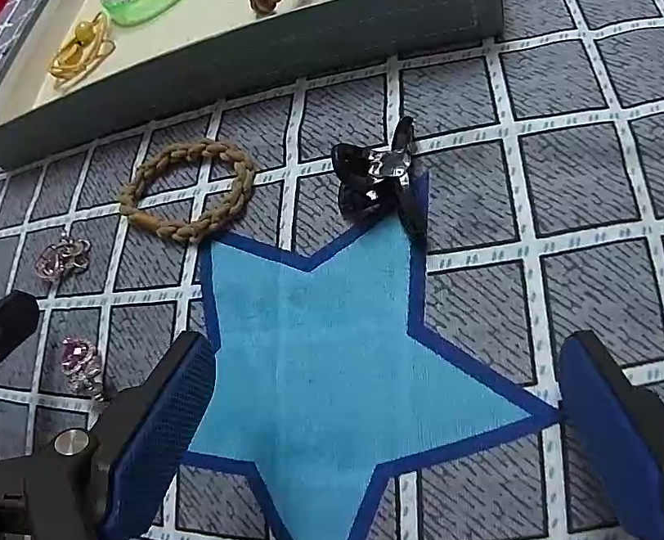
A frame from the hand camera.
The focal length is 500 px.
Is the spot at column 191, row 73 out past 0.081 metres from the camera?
Yep.

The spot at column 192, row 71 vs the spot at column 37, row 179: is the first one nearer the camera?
Yep.

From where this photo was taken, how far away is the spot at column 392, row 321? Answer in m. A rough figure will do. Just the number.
0.15

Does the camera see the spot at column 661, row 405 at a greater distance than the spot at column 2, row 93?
Nope.

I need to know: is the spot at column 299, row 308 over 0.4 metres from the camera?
Nope.

